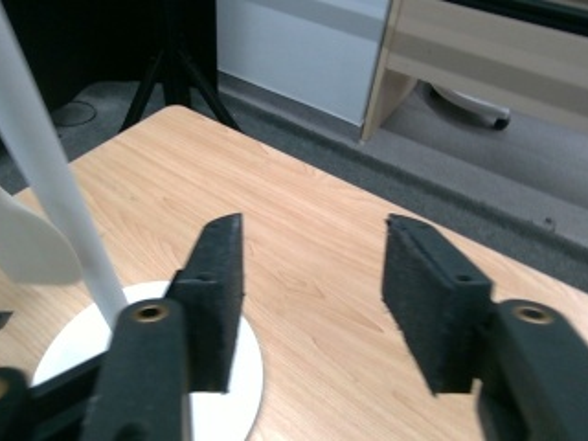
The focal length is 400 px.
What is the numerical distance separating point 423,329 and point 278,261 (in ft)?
1.287

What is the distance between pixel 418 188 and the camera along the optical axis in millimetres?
1461

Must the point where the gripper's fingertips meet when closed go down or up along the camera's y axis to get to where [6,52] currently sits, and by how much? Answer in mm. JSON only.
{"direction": "up", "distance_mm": 67}

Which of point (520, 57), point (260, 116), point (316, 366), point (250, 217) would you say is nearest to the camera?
point (316, 366)

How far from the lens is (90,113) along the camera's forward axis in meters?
1.669

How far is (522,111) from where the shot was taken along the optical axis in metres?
1.272

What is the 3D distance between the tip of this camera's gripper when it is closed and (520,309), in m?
0.056

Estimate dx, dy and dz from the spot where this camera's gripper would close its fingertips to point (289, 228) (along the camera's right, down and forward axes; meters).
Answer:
(-0.011, 0.002, 0.394)

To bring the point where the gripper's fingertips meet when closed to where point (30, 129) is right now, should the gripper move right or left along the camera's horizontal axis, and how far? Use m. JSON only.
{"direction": "left", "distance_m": 0.109}

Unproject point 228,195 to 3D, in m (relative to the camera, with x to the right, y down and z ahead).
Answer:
(-0.089, -0.034, 0.540)

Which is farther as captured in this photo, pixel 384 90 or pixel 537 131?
pixel 537 131

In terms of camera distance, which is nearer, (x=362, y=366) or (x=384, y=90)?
(x=362, y=366)

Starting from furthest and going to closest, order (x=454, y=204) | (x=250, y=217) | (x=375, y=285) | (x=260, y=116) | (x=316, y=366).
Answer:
(x=260, y=116), (x=454, y=204), (x=250, y=217), (x=375, y=285), (x=316, y=366)

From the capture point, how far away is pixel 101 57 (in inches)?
61.49

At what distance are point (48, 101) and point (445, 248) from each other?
67.37 inches

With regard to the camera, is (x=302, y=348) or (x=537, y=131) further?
(x=537, y=131)

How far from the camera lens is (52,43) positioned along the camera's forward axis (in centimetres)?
135.3

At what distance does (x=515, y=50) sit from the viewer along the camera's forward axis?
118.4cm

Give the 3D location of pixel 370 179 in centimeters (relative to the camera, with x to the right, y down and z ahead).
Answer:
(28.0, -15.2, 148.1)

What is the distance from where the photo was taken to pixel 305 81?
1614 millimetres

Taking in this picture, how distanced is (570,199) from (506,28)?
2.265 ft

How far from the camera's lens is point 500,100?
1287 mm

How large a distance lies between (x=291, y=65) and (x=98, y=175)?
4.013 ft

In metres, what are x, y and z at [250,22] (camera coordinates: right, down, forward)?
(-0.173, -0.788, 1.581)

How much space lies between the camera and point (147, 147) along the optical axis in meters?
0.596

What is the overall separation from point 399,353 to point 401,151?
130.3cm

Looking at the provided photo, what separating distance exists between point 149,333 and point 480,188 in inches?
62.58
